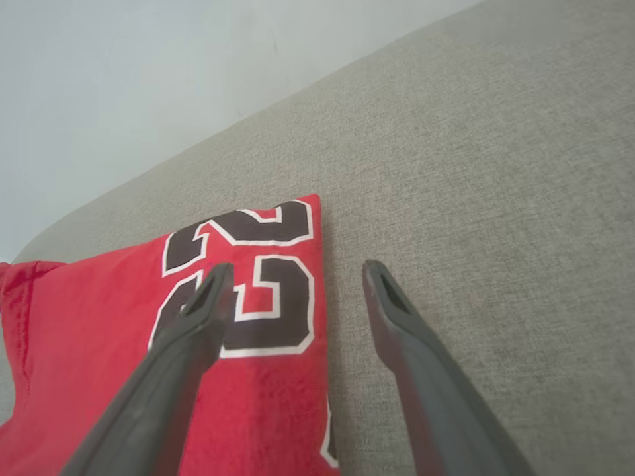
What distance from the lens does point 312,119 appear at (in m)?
0.25

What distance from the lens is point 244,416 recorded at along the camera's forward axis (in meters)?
0.10

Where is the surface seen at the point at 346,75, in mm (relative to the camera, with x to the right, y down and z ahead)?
(24, -136, 282)

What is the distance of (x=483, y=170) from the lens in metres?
0.15

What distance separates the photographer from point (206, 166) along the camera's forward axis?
0.30 metres

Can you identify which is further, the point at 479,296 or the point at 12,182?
the point at 12,182

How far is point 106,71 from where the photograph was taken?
533 mm

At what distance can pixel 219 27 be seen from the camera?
47.5cm

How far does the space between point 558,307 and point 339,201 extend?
108 millimetres

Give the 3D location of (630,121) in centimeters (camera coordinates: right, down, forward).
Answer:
(12.6, -4.7, 13.2)

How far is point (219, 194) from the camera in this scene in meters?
0.25

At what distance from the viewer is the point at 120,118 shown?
0.59 meters

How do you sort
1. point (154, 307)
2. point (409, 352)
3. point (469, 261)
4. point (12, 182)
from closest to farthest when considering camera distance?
point (409, 352), point (469, 261), point (154, 307), point (12, 182)

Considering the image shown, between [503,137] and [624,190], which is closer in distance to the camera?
[624,190]

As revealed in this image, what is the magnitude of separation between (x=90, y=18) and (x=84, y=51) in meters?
0.06

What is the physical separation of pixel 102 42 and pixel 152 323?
551 mm

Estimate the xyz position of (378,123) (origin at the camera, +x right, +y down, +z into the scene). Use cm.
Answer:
(3.7, -7.0, 20.7)

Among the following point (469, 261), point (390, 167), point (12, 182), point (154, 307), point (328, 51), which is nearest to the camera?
point (469, 261)

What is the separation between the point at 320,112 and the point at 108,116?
0.53 m

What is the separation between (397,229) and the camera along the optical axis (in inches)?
5.91

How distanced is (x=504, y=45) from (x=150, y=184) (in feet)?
1.07

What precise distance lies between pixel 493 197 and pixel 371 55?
0.669ft

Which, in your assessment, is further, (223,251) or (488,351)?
(223,251)
